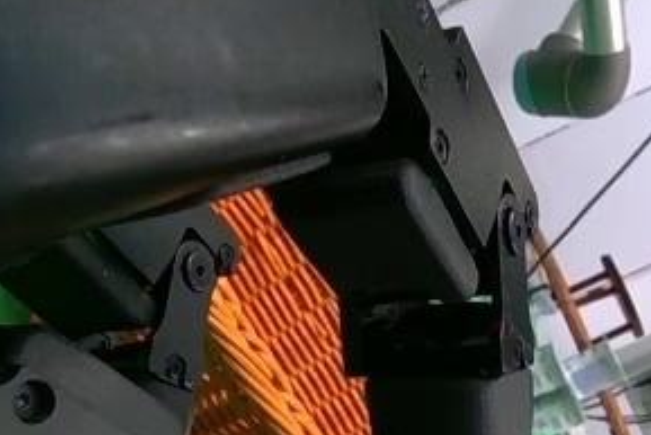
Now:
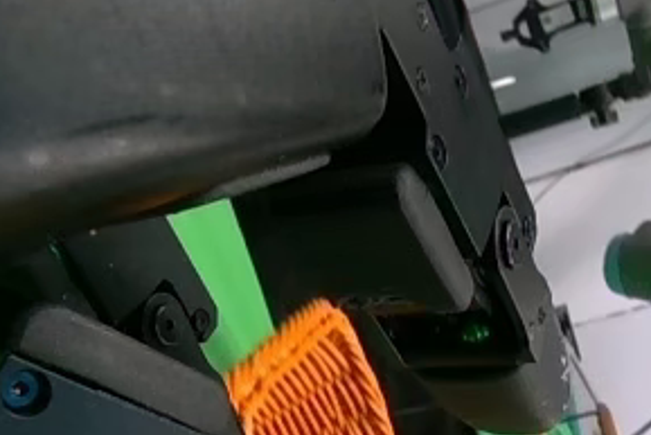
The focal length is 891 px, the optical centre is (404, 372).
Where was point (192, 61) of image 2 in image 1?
on the gripper
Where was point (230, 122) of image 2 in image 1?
on the gripper
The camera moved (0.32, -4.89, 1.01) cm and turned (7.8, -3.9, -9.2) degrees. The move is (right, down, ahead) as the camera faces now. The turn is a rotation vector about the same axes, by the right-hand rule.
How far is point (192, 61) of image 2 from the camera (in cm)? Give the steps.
In image 1: it moves with the camera, so can't triangulate
Depth ~ 7.1 cm
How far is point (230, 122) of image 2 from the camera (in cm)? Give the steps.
In image 1: it moves with the camera, so can't triangulate
Depth ~ 7.5 cm
